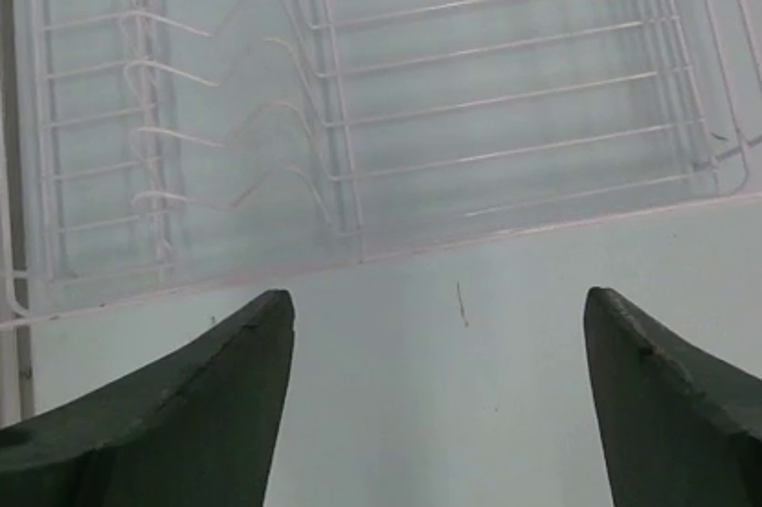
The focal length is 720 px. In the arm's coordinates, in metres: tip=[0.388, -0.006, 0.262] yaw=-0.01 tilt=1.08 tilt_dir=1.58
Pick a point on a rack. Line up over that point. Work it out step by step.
Rack: at (404, 48)
Spot straight below the gripper: (466, 346)
Offset right in the picture: about -0.032 m
Offset up in the picture: about 0.167 m
Picture right, in the arm's axes = (cos(yaw), sin(yaw)) = (cos(-0.01), sin(-0.01)) = (1.000, -0.010)
Picture up, in the arm's axes = (-sin(yaw), cos(yaw)) = (0.010, 1.000)
Move = offset right * picture right + offset up * picture up = -0.032 * (1.000, -0.010) + 0.167 * (0.010, 1.000) = (-0.030, 0.167) m
Target = tip + move = (0.388, -0.006) + (-0.030, 0.167) = (0.358, 0.161) m
Length of the move = sqrt((-0.030)^2 + 0.167^2) = 0.170 m
Already lined up (within 0.02 m)? 0.170 >= 0.02, so no
